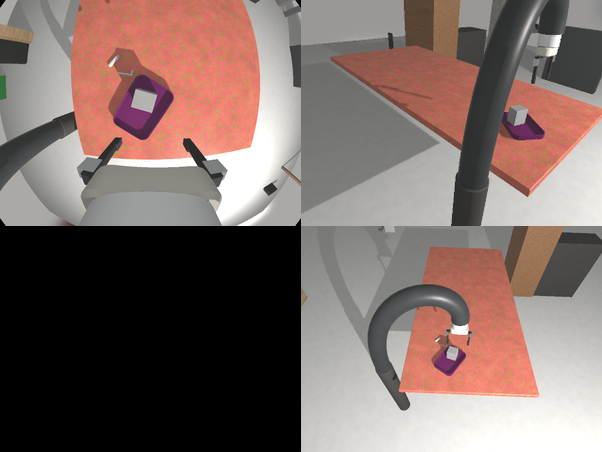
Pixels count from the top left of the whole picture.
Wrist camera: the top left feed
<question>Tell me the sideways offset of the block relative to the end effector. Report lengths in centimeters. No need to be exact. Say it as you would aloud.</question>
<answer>left: two centimetres</answer>
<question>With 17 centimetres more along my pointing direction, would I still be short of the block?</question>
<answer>no</answer>
